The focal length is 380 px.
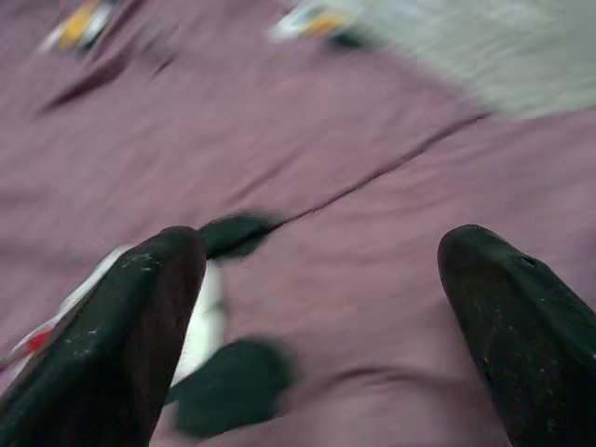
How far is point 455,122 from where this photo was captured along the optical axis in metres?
0.214

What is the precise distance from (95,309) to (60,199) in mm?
242

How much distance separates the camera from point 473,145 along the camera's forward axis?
0.653 ft

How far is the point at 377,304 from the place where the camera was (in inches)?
6.02

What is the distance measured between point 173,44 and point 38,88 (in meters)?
0.158

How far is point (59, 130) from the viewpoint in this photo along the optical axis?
33.1 centimetres

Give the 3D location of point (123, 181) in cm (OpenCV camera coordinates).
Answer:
(-12.3, -2.9, 26.2)

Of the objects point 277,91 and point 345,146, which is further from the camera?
point 277,91

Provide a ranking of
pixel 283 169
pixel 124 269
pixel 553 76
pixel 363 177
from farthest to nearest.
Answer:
pixel 553 76
pixel 283 169
pixel 363 177
pixel 124 269

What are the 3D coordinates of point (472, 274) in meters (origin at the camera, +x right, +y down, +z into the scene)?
(0.039, 0.012, 0.085)

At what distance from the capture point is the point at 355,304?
0.514 ft

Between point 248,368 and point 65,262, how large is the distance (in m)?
0.136

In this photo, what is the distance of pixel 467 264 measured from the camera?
3.45 inches

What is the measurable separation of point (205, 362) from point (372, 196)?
11.0 cm

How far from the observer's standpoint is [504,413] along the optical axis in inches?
2.88

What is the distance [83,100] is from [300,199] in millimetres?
278

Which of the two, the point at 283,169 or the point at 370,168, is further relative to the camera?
the point at 283,169

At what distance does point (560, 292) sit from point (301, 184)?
16.2 cm

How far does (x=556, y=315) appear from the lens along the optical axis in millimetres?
61

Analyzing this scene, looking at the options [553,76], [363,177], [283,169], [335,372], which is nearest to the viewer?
[335,372]

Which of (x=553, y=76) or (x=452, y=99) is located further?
(x=553, y=76)

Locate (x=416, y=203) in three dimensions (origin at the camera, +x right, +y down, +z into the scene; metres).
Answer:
(0.055, -0.009, 0.180)

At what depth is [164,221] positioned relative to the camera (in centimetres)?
22.6
